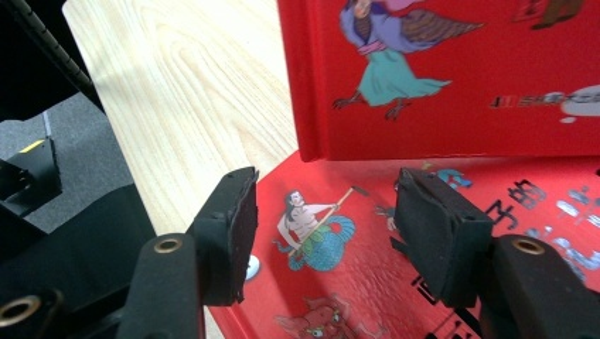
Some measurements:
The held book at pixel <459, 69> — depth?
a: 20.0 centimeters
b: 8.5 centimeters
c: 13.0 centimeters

b

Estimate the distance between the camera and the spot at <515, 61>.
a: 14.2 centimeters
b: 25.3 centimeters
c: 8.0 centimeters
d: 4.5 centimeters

c

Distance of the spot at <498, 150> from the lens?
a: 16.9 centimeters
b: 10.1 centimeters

b

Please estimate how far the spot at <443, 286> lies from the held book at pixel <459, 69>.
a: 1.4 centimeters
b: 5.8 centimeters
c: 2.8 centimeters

b

